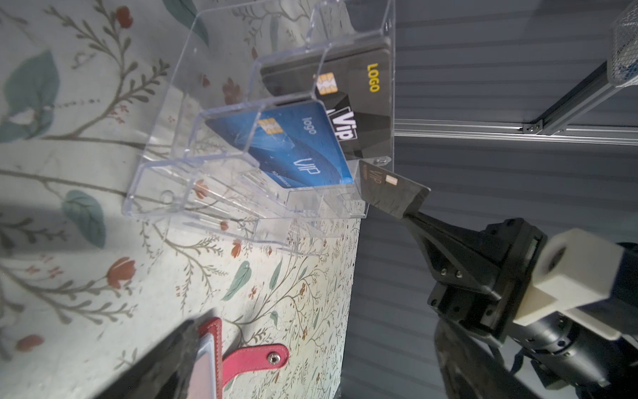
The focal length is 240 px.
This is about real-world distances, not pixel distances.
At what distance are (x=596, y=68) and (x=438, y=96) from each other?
0.862ft

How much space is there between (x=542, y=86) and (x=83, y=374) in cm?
75.1

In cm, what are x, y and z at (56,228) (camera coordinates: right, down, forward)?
(-9.1, 0.9, 8.1)

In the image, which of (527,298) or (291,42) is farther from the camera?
(291,42)

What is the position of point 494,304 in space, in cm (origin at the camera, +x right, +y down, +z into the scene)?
(13.6, 7.6, 18.8)

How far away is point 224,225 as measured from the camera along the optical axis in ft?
0.522

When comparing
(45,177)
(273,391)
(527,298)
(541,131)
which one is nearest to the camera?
(45,177)

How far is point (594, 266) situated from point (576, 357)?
0.133 metres

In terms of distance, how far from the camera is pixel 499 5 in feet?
1.177

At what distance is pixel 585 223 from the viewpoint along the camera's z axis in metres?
0.603

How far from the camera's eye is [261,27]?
171 mm

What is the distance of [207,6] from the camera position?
126mm

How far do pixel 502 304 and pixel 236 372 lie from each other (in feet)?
0.688

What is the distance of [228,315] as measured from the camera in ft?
0.581

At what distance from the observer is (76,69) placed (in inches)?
3.16

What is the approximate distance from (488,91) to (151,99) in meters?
0.668

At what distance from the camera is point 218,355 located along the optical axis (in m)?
0.161

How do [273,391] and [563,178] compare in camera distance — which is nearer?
[273,391]

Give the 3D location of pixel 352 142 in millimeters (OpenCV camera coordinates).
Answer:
(21, -33, 150)

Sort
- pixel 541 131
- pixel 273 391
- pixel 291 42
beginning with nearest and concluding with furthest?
pixel 291 42
pixel 273 391
pixel 541 131

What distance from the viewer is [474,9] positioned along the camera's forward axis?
37.0cm

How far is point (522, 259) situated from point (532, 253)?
0.038 ft

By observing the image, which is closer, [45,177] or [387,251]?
[45,177]
